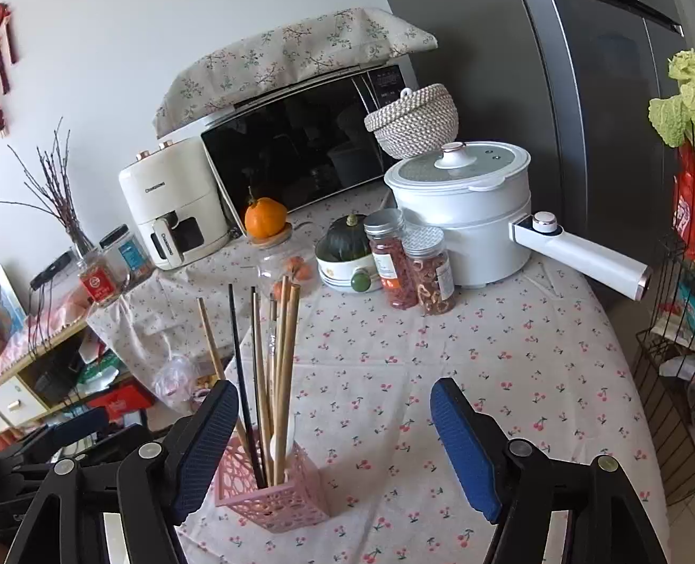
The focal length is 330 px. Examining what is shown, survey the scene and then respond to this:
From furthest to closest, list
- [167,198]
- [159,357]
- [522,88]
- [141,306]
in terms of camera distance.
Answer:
1. [159,357]
2. [141,306]
3. [167,198]
4. [522,88]

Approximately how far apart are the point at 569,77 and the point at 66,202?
1297 mm

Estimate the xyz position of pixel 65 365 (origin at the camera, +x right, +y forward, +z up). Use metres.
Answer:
(-0.966, 0.785, -0.271)

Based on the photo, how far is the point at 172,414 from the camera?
2.879ft

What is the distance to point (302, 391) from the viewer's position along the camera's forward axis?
42.8 centimetres

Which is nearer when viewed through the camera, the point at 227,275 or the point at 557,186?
the point at 557,186

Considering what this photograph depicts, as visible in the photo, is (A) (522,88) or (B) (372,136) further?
(B) (372,136)

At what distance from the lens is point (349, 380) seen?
16.62 inches

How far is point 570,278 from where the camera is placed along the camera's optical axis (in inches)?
16.75

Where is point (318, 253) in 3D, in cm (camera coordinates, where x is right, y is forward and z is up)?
(-5.1, 58.0, 5.0)

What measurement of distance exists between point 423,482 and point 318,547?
0.124 metres

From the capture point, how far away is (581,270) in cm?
32.5

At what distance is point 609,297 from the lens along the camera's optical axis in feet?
2.108

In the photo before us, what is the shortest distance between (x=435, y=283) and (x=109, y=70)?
106.9cm

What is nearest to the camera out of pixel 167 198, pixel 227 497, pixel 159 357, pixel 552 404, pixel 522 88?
pixel 227 497

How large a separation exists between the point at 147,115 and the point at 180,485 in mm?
1034

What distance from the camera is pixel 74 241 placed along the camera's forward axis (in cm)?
77.2

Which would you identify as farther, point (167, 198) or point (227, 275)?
point (227, 275)

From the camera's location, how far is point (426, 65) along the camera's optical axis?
770mm

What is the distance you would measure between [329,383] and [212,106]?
0.527m

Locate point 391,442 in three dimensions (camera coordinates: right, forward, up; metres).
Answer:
(0.049, 0.325, -0.175)

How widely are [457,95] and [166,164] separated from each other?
2.403 feet

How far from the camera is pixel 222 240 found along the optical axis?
759mm
